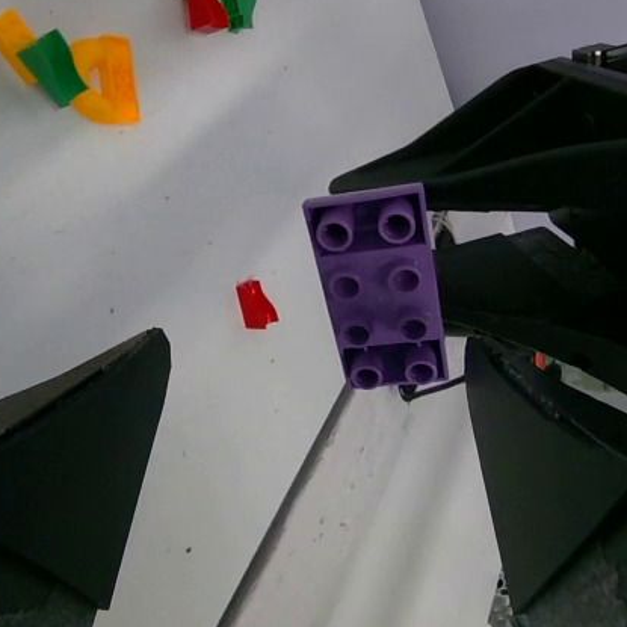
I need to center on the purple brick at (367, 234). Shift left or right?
I'm going with right.
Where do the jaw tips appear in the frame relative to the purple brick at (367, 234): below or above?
The jaw tips appear below the purple brick at (367, 234) in the frame.
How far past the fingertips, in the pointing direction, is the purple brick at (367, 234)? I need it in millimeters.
25 millimeters forward.
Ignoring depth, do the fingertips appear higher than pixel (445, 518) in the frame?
Yes.
